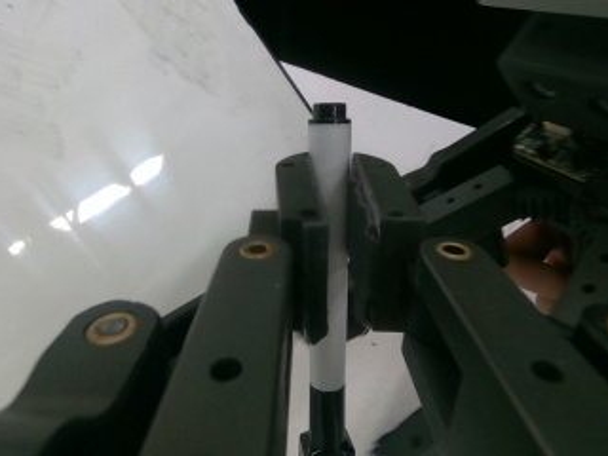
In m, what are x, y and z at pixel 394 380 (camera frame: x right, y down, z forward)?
(0.050, 0.085, 0.230)

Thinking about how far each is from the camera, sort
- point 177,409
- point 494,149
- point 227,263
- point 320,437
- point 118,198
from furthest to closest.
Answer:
1. point 118,198
2. point 494,149
3. point 320,437
4. point 227,263
5. point 177,409

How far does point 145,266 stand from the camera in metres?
0.190

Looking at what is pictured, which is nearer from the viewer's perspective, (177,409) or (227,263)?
(177,409)

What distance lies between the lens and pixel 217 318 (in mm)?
62

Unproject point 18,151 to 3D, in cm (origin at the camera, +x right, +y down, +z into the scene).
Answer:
(-12.0, -3.2, 17.1)

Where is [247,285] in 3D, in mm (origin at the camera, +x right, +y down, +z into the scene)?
(-9, 10, 69)

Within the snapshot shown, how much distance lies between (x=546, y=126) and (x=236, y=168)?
15.6 cm

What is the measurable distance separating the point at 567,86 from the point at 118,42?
0.205m

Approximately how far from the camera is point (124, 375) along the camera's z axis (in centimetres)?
5.4

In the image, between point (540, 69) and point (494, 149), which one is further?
point (494, 149)

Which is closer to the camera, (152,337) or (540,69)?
(152,337)

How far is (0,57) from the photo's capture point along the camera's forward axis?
0.581ft

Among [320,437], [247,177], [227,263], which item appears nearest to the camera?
[227,263]

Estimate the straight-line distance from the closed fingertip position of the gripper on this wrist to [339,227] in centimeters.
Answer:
0.9

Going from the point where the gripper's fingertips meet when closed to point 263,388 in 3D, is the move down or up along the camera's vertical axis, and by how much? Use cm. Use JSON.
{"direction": "down", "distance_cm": 2.4}

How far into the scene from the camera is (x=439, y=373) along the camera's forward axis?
7.7cm

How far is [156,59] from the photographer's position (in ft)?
0.737

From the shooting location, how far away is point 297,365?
0.756 ft

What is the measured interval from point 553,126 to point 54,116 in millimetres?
202

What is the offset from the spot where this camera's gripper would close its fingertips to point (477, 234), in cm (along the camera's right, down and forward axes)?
(6.2, 0.7, 5.1)

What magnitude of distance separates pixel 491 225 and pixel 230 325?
127mm

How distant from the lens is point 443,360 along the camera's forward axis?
7.9cm

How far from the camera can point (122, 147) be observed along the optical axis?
199mm

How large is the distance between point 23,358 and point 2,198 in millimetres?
63

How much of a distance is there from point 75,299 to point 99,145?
0.072 m

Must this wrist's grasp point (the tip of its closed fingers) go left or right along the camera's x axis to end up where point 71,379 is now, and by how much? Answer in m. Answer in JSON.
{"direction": "left", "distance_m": 0.035}
